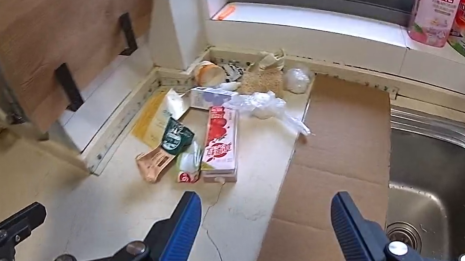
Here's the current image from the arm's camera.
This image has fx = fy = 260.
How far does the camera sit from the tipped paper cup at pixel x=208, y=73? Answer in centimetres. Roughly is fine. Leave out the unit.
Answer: 50
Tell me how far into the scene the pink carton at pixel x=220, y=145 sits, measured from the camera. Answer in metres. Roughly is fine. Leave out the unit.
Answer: 0.39
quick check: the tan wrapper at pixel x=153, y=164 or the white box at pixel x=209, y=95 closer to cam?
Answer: tan wrapper
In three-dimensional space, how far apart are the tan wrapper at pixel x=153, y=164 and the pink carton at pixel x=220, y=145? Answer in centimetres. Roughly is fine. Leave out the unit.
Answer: 11
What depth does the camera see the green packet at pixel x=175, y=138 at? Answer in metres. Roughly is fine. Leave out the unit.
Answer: 0.41
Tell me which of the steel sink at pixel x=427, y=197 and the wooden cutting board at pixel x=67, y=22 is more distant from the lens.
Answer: steel sink
